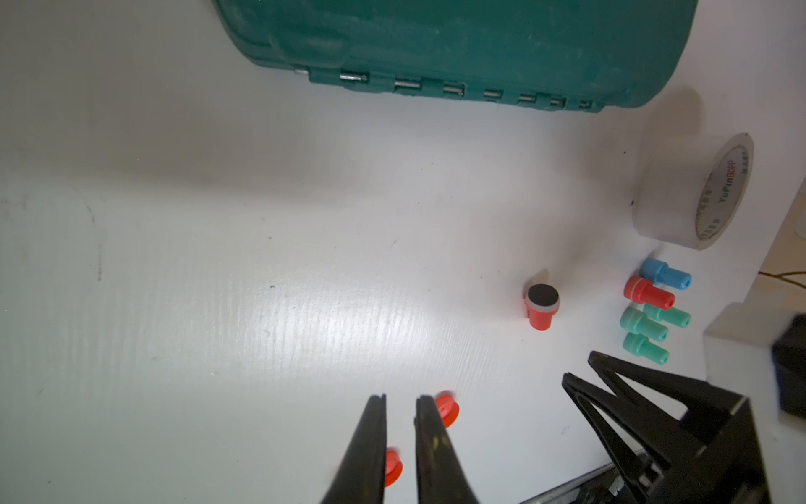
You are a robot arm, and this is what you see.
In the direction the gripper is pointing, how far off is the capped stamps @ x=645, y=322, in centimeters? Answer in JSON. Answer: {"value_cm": 18.6}
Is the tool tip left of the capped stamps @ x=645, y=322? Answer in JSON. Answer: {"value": true}
